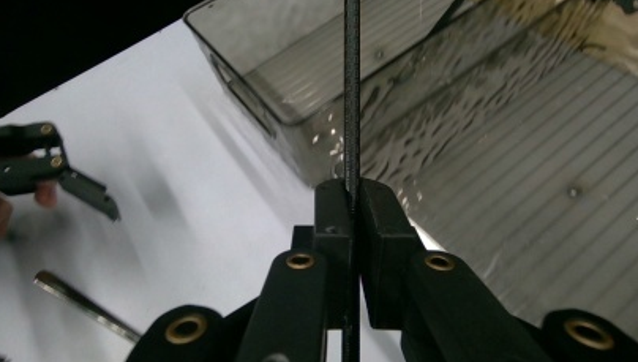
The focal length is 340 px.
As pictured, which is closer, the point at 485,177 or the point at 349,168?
the point at 349,168

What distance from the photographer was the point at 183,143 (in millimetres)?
299

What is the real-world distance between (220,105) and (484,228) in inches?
9.46

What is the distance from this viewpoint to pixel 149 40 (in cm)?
38.8

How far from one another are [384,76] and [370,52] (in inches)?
4.94

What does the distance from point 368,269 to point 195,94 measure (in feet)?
0.985

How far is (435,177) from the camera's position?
240 mm

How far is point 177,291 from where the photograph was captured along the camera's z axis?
9.11 inches

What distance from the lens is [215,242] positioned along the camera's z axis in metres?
0.246

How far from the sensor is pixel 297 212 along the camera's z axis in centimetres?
24.6

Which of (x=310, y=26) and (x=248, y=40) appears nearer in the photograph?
(x=248, y=40)

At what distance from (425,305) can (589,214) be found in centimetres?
21.0

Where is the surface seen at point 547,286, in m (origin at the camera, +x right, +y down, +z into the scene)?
(0.129, 0.060, 0.195)

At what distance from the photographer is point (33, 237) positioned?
0.899 ft

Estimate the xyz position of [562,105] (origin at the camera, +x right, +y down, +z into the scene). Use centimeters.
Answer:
(17.9, -5.6, 25.2)

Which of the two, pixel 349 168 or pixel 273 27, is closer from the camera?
pixel 349 168

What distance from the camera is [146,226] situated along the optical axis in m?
0.262
